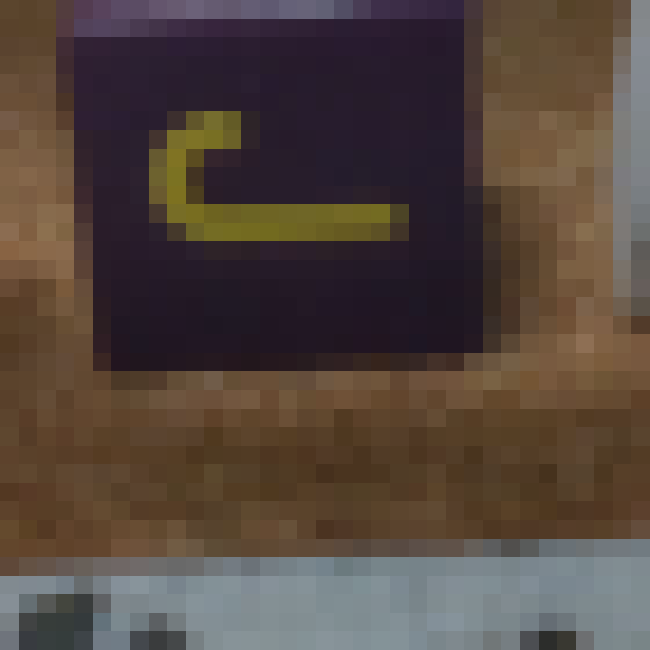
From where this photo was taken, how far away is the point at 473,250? 6.4 inches
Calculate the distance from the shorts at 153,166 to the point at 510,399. not found
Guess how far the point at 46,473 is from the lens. 6.0 inches
